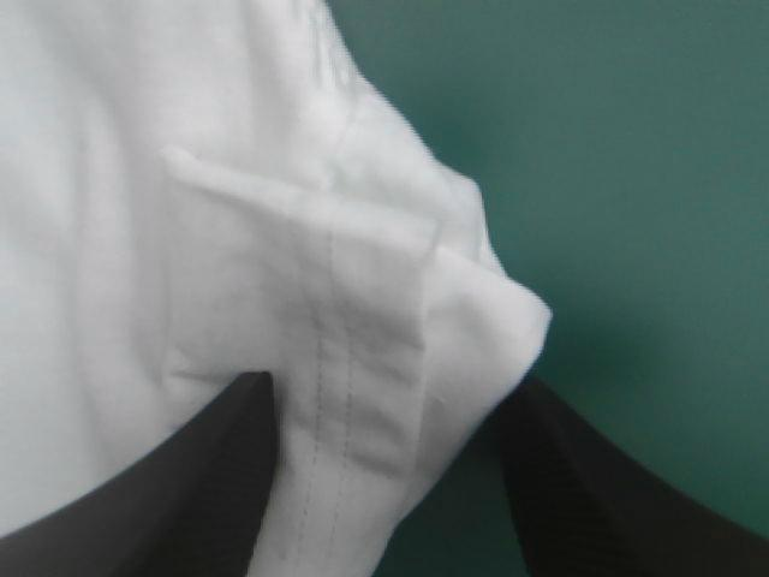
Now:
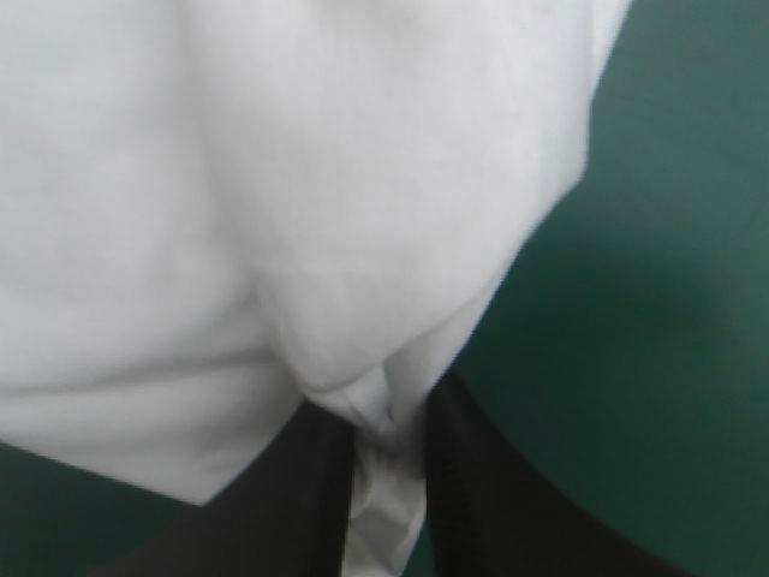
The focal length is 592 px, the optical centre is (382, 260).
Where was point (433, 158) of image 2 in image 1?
out of view
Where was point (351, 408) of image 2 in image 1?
moved
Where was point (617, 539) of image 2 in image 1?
on the gripper
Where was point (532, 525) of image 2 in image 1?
on the gripper
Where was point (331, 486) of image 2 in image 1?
on the gripper
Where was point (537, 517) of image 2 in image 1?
on the gripper
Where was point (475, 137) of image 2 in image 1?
out of view
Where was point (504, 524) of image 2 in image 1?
on the gripper
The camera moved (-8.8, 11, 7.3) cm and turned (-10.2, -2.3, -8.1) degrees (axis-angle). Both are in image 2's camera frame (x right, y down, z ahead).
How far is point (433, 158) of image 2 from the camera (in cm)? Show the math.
Same point in image 1: out of view, so can't triangulate
Depth ≈ 9.6 cm
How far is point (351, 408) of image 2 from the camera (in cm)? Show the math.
Same point in image 1: it moved, so can't triangulate
Depth ≈ 10.9 cm
